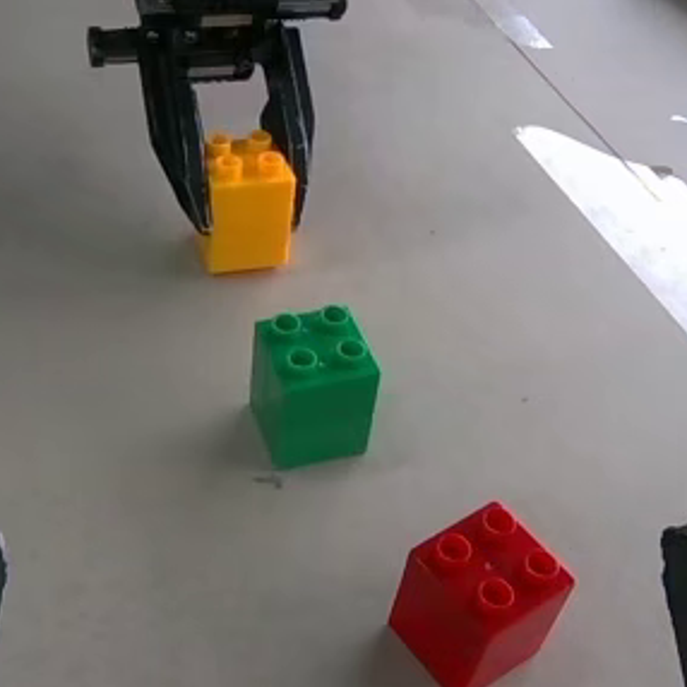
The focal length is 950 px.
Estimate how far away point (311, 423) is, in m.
0.283
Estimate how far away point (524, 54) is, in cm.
48.5
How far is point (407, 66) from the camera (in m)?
0.467
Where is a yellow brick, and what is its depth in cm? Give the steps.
Pixel: (253, 181)
Endpoints: (243, 270), (253, 133)
Size in the image = sqrt((253 - 243)^2 + (270 - 133)^2) = 137 px
Actual size: about 4.8 cm
Depth = focal length * actual size / size in the image = 950 * 4.8 / 137 = 33.3 cm
